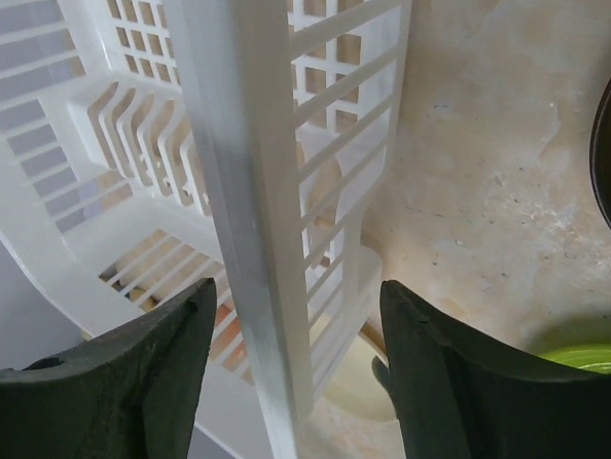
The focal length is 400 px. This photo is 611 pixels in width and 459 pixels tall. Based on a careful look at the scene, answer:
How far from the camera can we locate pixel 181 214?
373 mm

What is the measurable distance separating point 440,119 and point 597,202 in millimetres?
81

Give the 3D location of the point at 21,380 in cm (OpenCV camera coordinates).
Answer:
(-4.3, 2.3, 6.0)

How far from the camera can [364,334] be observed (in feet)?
1.120

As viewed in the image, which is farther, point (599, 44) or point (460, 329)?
point (599, 44)

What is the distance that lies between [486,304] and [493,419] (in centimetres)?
20.6

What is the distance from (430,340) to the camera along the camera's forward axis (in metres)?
0.092

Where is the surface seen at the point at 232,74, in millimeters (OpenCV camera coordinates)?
(-15, -32, 83)

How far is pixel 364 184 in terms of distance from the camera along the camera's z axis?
0.675 feet

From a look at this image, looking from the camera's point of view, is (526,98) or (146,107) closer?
(526,98)

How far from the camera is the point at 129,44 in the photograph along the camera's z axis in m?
0.302

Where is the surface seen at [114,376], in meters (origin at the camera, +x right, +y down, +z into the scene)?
(-0.034, 0.026, 0.072)

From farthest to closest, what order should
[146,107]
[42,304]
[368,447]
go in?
[42,304], [368,447], [146,107]

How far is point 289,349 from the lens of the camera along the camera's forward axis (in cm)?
14.2

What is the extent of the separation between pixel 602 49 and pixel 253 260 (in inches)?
6.03

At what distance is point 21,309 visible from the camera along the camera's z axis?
64.2 centimetres

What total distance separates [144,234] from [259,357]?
27.4cm

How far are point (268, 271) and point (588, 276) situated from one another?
0.177 meters

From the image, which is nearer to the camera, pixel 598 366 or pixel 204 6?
pixel 204 6

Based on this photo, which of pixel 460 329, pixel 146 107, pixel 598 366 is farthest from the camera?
pixel 146 107

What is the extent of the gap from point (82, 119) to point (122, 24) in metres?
0.079

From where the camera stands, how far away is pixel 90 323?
326mm

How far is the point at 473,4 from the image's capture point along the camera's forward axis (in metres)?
0.168
